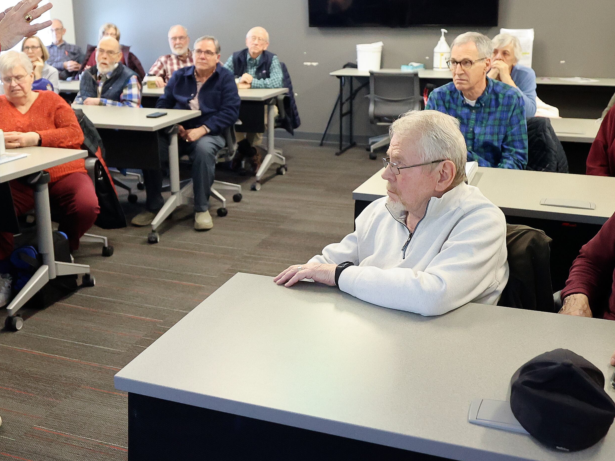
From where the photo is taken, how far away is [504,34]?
470 cm

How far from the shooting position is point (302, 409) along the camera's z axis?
3.80 ft

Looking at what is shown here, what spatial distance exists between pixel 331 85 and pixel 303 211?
10.2 feet

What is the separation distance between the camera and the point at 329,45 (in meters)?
7.68

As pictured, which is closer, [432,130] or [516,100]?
[432,130]

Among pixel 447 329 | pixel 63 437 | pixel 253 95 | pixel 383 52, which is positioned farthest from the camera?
pixel 383 52

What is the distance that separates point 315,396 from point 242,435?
6.5 inches

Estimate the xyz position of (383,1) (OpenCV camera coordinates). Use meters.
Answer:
(0.85, -2.54, 7.27)

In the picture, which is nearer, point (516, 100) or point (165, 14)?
point (516, 100)

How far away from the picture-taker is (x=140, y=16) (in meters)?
8.39

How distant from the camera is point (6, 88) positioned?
11.9 ft

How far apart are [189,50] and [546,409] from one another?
22.0 ft

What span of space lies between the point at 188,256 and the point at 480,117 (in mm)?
1999

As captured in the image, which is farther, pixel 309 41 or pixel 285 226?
pixel 309 41

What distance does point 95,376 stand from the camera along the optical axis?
282 cm

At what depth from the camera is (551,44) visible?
6.82 m

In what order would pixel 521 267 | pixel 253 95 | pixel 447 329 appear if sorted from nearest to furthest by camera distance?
pixel 447 329
pixel 521 267
pixel 253 95

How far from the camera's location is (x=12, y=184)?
3474mm

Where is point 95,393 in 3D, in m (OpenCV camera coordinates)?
(-0.83, 0.63, 2.70)

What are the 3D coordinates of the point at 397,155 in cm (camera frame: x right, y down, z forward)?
(22, -19, 167)

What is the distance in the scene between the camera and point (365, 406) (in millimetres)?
1173

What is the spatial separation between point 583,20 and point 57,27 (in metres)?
5.86

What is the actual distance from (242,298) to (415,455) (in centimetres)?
61
